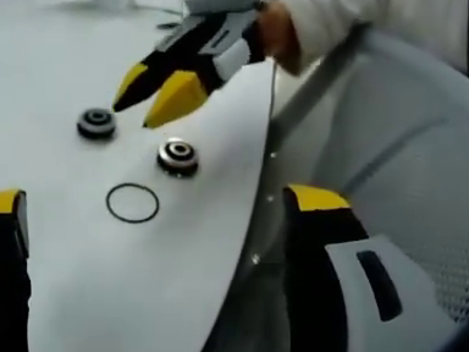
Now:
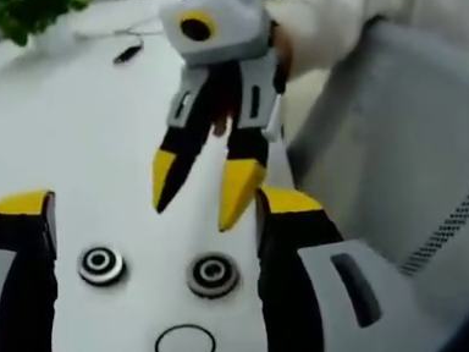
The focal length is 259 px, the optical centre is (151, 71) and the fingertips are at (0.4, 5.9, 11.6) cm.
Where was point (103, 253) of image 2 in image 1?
[102, 113]
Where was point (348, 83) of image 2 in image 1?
[330, 74]
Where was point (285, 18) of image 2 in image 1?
[291, 7]
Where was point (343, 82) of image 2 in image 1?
[327, 73]
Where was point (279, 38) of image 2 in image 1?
[272, 11]
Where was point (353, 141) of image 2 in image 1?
[322, 118]
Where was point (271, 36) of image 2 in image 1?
[262, 4]
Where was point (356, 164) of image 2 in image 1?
[319, 136]
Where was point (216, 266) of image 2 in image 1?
[183, 147]
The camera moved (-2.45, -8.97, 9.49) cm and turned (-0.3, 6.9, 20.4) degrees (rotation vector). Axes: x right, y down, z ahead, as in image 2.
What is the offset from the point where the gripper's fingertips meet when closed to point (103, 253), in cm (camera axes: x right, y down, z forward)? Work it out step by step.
In image 1: (102, 113)
Lens distortion: too large to triangulate
Depth ≈ 18.2 cm
Right of the camera ≈ -4.2 cm
Down from the camera ≈ 15.9 cm
From the fingertips = (right, down, depth) − fingertips = (-4.2, 15.9, 18.2) − (0.4, 5.9, 11.6) = (-4.6, 10.0, 6.6) cm
Would the fingertips close on that exact spot? no
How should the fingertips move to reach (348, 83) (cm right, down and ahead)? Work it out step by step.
In image 1: (330, 74)
Lens distortion: too large to triangulate
Depth ≈ 22.4 cm
Right of the camera ≈ 21.7 cm
Down from the camera ≈ 1.4 cm
From the fingertips = (right, down, depth) − fingertips = (21.7, 1.4, 22.4) − (0.4, 5.9, 11.6) = (21.3, -4.5, 10.8) cm
Would the fingertips close on that exact spot? no
